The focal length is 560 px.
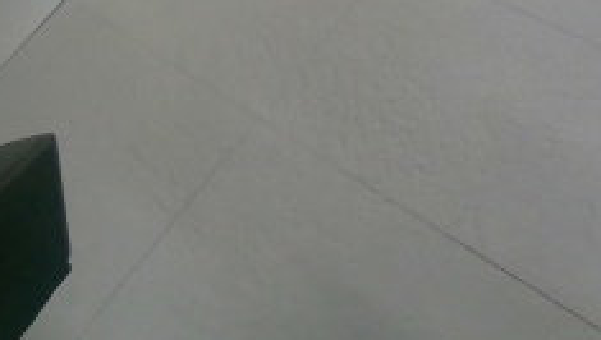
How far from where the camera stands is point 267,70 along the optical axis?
20.6 cm

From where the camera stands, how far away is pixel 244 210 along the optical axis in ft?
0.61

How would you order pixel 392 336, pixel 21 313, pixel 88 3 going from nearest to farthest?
pixel 21 313 → pixel 392 336 → pixel 88 3

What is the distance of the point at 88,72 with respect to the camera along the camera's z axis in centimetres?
21.1

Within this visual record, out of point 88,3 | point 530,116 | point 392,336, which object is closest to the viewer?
point 392,336

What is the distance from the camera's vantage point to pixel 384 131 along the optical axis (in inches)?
7.60

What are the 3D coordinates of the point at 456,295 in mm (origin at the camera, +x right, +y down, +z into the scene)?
(46, 37, 171)

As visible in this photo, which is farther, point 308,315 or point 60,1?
point 60,1

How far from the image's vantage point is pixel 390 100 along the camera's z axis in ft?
0.65

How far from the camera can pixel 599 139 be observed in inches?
7.33

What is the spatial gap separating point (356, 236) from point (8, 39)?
0.16 m

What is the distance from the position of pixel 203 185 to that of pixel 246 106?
33 mm

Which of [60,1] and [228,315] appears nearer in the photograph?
[228,315]

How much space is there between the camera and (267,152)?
0.19 m

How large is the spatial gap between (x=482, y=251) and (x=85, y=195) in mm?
132

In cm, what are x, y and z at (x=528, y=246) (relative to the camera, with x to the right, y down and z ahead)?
(7.0, 2.3, 17.5)

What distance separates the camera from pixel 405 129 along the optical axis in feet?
0.63

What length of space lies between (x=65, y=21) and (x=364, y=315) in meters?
0.17

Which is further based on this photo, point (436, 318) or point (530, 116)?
point (530, 116)

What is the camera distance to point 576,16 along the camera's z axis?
0.674ft

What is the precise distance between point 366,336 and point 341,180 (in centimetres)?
4.9

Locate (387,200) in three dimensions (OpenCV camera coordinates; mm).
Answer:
(28, 10, 184)

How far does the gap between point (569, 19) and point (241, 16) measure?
124mm
